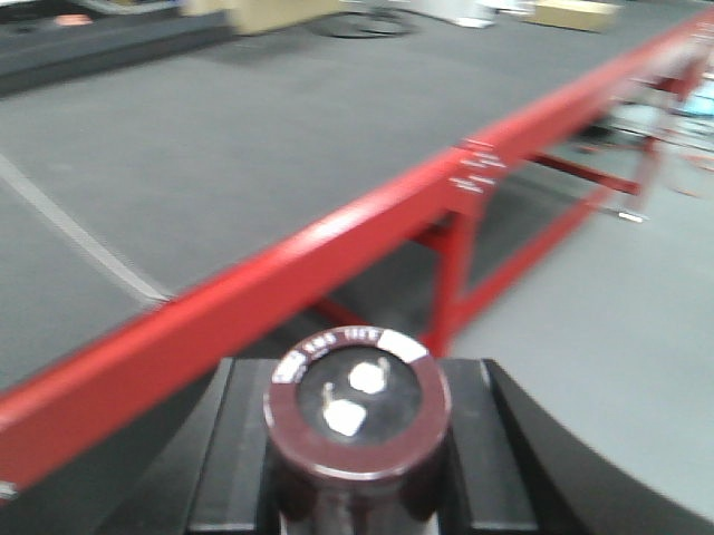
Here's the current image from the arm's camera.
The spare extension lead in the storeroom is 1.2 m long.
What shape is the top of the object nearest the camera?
Round, like a disc
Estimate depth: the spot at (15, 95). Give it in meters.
1.01
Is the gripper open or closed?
The gripper looks closed on the object between its jaws.
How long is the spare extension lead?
1.2 m long
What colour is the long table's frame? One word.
Red
